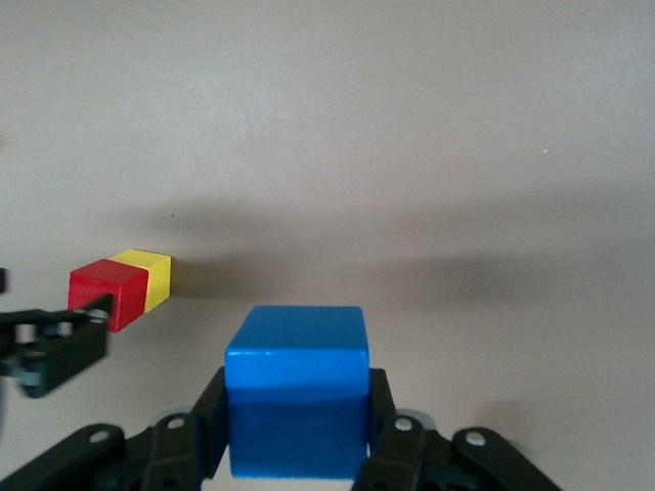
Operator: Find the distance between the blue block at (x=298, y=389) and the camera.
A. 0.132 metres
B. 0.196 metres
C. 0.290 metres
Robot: A. 0.132 metres
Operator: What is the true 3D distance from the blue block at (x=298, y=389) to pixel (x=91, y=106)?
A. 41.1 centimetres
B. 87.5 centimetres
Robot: A. 41.1 centimetres
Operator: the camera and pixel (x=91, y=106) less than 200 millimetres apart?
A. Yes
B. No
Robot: B. No
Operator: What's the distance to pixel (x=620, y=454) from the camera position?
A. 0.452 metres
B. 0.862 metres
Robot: A. 0.452 metres
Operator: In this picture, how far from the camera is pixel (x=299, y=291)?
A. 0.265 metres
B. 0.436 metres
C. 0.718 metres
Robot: B. 0.436 metres
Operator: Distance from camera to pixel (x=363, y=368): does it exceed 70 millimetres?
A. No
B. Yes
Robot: B. Yes
